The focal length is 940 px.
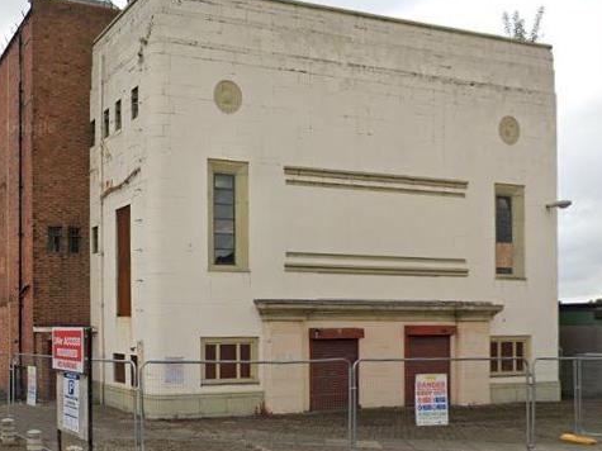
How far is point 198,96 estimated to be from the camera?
23894 millimetres

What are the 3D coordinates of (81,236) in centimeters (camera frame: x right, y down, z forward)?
(-654, 32, 2776)

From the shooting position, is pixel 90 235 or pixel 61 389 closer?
pixel 61 389

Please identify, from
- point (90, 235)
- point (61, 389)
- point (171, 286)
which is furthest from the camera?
point (90, 235)

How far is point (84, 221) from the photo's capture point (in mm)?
27848

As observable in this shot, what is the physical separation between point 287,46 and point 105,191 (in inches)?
260

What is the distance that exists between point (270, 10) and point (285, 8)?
1.52ft

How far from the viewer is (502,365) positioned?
28.1m

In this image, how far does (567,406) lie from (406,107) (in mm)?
9886

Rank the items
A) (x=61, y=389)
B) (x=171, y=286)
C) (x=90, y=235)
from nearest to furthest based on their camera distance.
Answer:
(x=61, y=389)
(x=171, y=286)
(x=90, y=235)

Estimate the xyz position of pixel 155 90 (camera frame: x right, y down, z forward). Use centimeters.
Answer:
(-366, -339, 2337)

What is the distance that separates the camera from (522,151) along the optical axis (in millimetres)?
28985

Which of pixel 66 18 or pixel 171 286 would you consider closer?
pixel 171 286

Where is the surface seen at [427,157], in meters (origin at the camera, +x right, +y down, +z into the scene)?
(3.66, -1.96, 27.19)

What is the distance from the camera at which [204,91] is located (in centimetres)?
2399

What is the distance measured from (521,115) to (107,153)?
12.6m

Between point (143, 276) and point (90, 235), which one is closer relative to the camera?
point (143, 276)

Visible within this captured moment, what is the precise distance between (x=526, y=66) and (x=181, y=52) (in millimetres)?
11543

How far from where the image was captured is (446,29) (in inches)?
1094

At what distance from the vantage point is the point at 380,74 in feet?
87.1

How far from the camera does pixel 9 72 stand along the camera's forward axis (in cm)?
3047

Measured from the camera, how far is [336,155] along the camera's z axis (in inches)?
1014

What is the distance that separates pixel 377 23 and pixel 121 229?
9272mm
